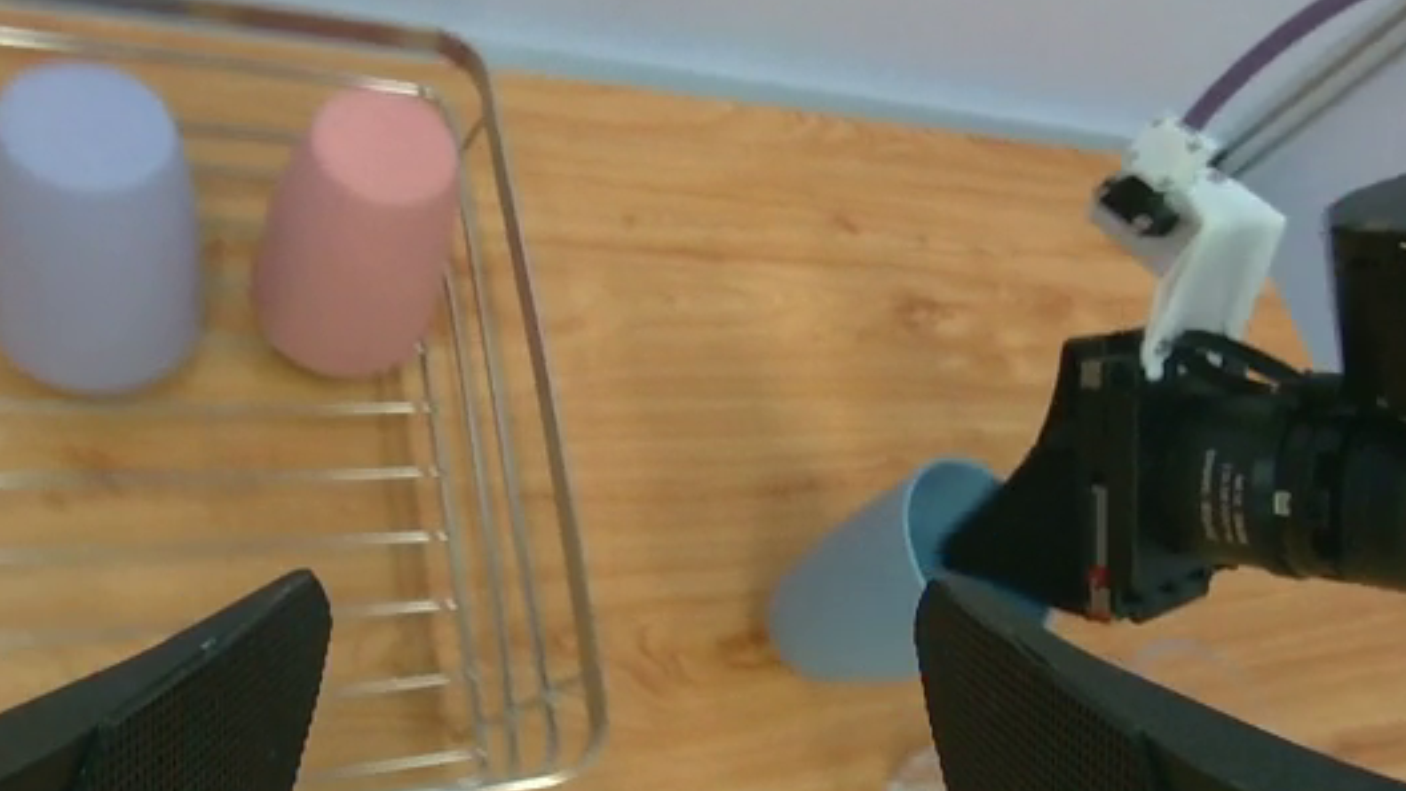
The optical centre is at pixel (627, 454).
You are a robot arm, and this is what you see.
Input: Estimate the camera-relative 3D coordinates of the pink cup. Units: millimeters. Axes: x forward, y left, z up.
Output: (375, 99, 71)
